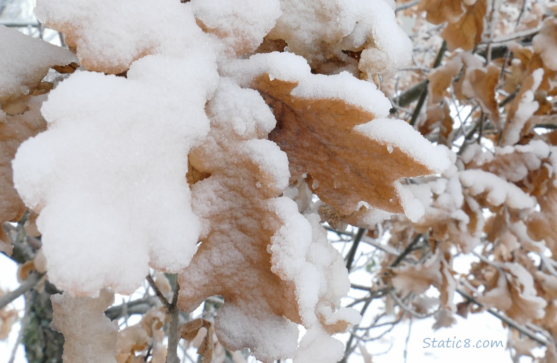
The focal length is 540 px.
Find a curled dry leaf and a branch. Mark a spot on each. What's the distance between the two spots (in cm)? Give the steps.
Curled dry leaf: pixel (346, 137), depth ≈ 22.4 cm
Branch: pixel (504, 319), depth ≈ 62.6 cm
Difference in the image plane ≈ 29.4 cm
Depth difference = 62.6 - 22.4 = 40.2 cm
Straight-line distance = √(difference in the image plane² + depth difference²) = √(29.4² + 40.2²) = 49.8 cm
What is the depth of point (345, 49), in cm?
23.7
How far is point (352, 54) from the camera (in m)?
0.241
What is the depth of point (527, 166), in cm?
40.6
